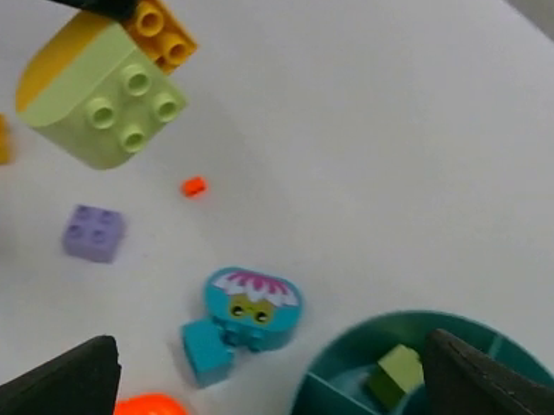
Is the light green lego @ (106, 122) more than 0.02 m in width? yep
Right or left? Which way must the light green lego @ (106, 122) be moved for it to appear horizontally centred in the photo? right
